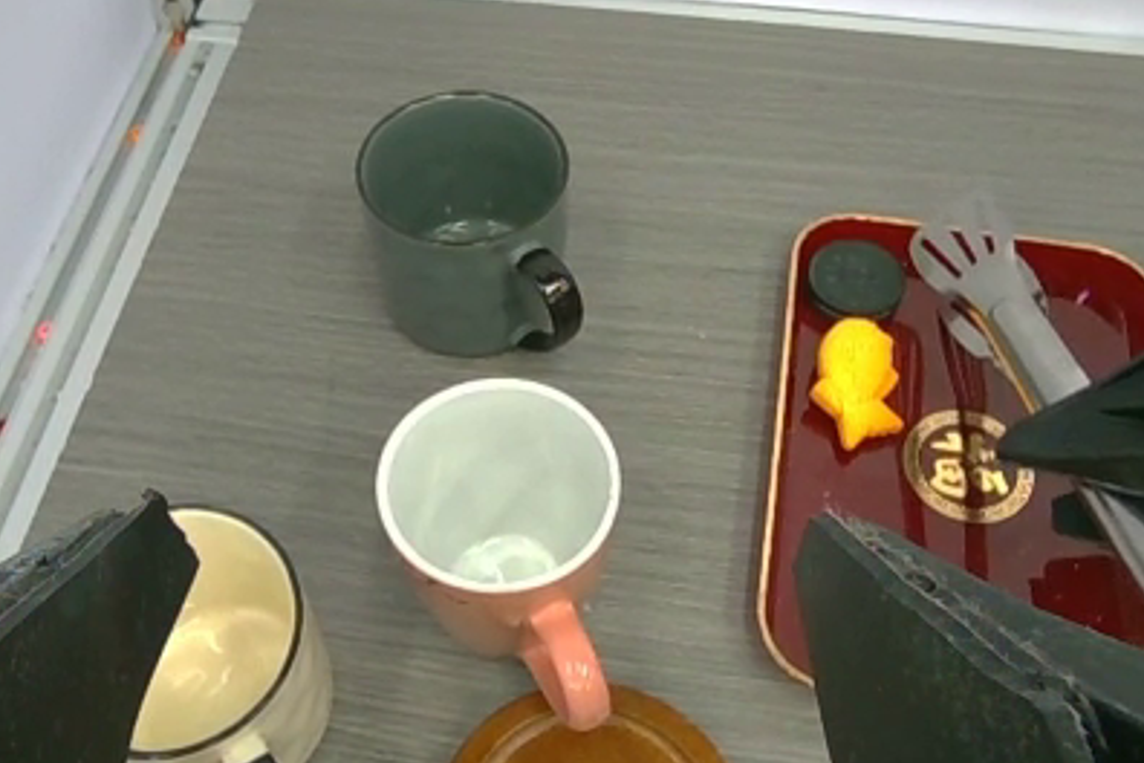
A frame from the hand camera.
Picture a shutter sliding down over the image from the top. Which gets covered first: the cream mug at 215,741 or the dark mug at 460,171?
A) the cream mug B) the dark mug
B
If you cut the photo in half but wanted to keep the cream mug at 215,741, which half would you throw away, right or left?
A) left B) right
B
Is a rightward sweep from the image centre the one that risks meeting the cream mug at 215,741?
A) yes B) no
B
